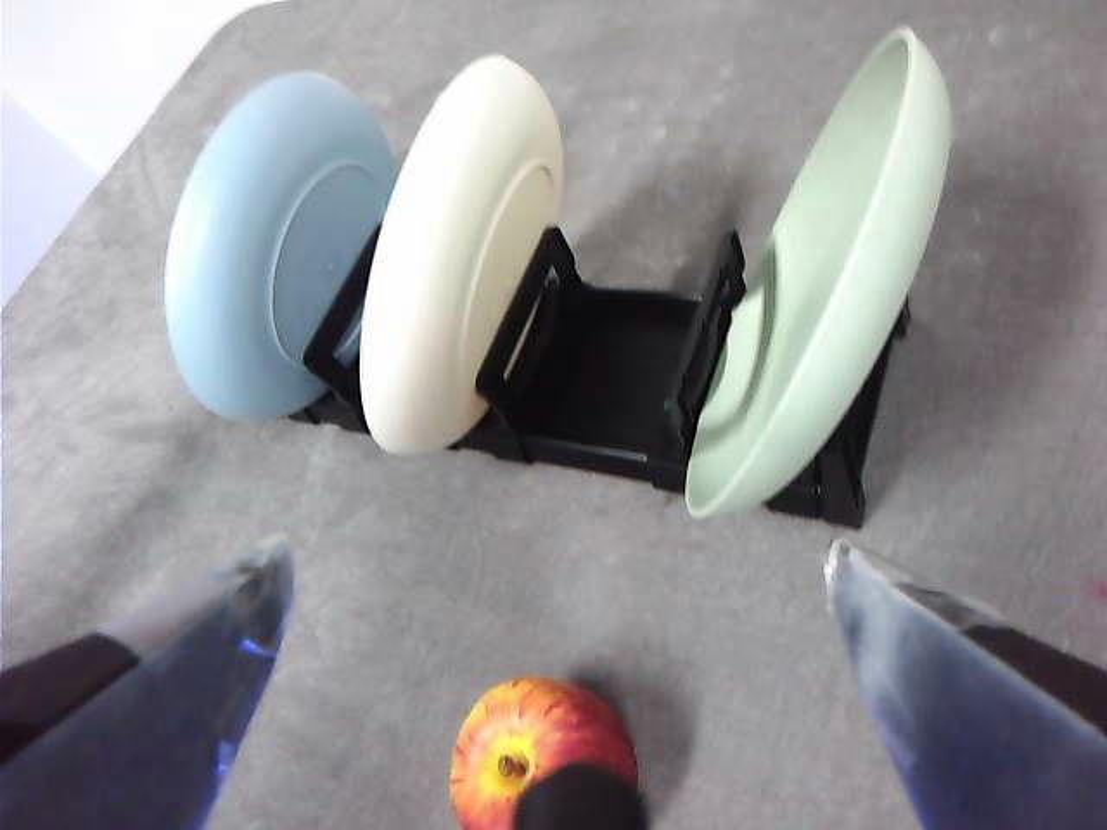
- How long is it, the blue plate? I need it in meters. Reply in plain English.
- Probably 0.184 m.
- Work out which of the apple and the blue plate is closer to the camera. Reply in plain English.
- Going with the apple.
